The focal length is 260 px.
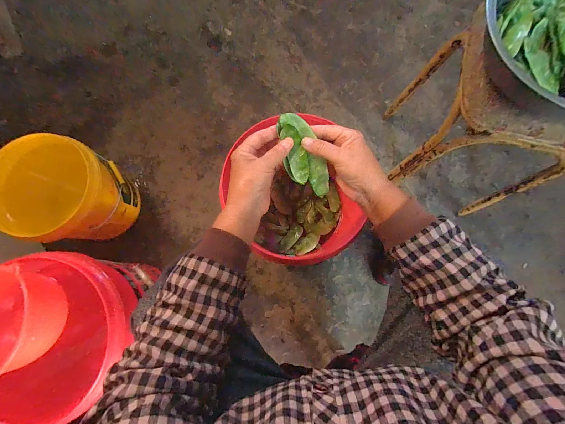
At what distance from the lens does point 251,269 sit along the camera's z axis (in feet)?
2.678

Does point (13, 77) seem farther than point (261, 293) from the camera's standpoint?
Yes

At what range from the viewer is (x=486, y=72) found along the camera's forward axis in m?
0.418

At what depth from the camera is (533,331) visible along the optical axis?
24.8 centimetres

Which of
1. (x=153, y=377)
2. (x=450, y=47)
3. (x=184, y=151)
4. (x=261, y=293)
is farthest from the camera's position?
(x=184, y=151)

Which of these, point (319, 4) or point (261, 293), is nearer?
point (261, 293)

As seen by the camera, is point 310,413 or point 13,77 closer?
point 310,413

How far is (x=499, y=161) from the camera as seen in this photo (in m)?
0.879

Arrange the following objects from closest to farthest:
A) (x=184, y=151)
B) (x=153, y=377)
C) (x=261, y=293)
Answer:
(x=153, y=377), (x=261, y=293), (x=184, y=151)

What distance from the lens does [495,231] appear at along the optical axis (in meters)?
0.840

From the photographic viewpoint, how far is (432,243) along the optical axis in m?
0.311

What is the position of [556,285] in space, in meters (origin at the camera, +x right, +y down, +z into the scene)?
(0.871, 0.232, 0.831)

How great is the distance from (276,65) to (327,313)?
2.857ft

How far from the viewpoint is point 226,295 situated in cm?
31.5

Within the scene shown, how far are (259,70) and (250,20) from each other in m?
0.208

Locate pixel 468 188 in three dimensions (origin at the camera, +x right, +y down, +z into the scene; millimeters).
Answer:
(628, -79, 883)

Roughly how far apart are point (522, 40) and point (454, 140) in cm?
17.6

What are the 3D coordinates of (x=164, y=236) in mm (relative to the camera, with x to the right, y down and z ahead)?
(-385, 80, 856)

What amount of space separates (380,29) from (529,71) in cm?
79.9

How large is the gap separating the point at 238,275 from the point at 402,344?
0.948 feet

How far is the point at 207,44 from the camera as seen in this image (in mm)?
973

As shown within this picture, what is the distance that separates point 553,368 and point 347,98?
34.74 inches

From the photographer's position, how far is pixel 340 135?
364mm
